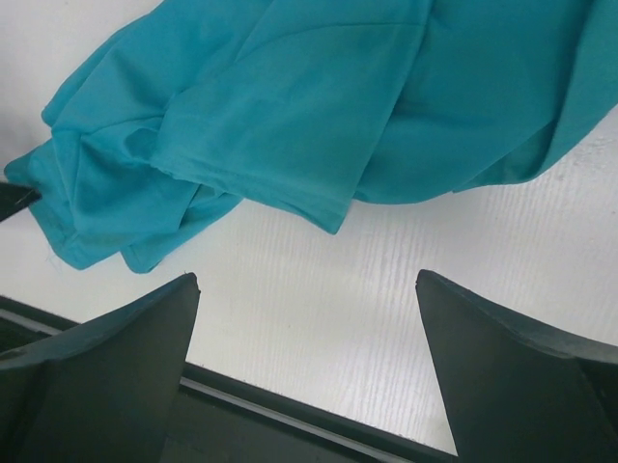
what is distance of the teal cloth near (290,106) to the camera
Approximately 22.5 cm.

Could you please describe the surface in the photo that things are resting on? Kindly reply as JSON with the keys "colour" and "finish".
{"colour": "white", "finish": "smooth, slightly shiny"}

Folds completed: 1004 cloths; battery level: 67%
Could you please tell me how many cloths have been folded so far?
So far, 1004 cloths have been folded.

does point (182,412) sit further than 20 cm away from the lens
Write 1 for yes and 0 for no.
1

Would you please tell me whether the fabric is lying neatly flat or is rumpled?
Rumpled, with loose folds

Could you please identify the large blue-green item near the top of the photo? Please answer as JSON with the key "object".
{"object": "cloth"}

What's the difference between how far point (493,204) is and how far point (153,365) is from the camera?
Approximately 13.0 cm.

